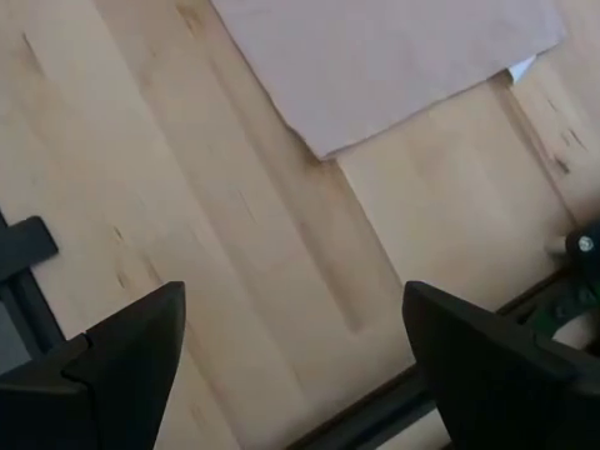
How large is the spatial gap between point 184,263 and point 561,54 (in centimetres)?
31.6

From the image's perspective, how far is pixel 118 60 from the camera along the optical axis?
242 mm

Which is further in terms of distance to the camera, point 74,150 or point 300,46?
point 300,46

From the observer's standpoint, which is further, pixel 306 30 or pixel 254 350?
pixel 306 30

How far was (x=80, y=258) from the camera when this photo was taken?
8.95 inches

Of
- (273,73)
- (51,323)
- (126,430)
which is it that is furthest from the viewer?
(273,73)

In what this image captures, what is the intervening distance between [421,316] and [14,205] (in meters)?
0.232

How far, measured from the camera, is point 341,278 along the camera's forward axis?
265 mm

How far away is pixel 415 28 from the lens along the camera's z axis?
0.293 metres

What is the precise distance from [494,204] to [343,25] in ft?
0.533

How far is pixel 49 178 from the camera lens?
0.744 feet

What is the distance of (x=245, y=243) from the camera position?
252mm

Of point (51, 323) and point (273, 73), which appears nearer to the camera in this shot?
point (51, 323)

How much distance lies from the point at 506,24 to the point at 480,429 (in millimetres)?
319

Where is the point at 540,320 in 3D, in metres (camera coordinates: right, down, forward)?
(0.154, 0.062, 0.275)

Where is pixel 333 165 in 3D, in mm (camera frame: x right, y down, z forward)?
(21, -39, 270)

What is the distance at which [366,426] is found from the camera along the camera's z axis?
9.64 inches

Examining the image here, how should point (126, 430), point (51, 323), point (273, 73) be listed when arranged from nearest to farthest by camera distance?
point (126, 430)
point (51, 323)
point (273, 73)

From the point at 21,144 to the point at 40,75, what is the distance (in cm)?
4.4

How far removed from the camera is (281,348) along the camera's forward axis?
252 millimetres

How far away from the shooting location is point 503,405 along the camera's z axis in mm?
74

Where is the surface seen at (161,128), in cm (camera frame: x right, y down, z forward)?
(-8.6, -6.0, 24.5)

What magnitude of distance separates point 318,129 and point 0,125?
7.59 inches
